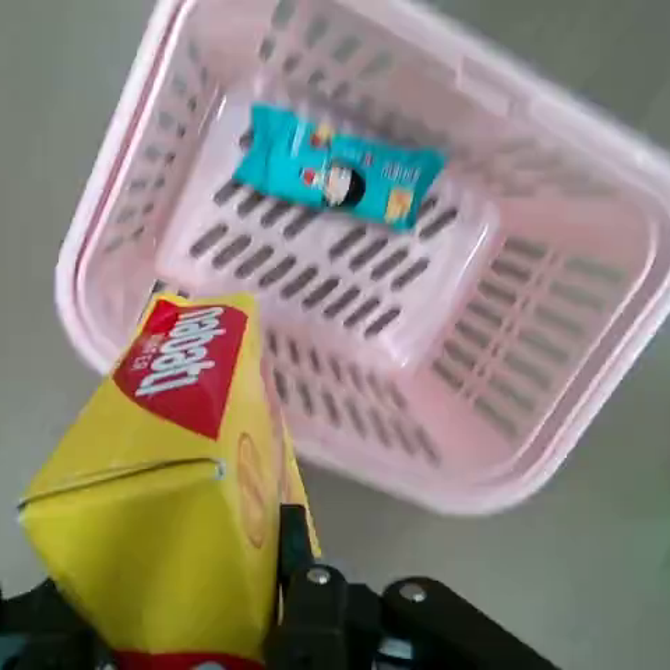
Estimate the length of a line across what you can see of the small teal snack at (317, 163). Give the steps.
True size ~ 11.9 cm
Opposite edges: (250, 145), (426, 193)
Size in pixels = sqrt((426 - 250)**2 + (193 - 145)**2) = 182 px
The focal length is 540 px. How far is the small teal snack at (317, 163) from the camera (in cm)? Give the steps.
Distance from the camera = focal length * true size / size in pixels = 540 * 11.9 / 182 = 35.3 cm
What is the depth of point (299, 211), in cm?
38.5
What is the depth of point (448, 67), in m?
0.23
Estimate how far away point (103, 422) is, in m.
0.10
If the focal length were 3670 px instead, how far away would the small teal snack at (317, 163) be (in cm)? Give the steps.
Distance from the camera = focal length * true size / size in pixels = 3670 * 11.9 / 182 = 240.0 cm
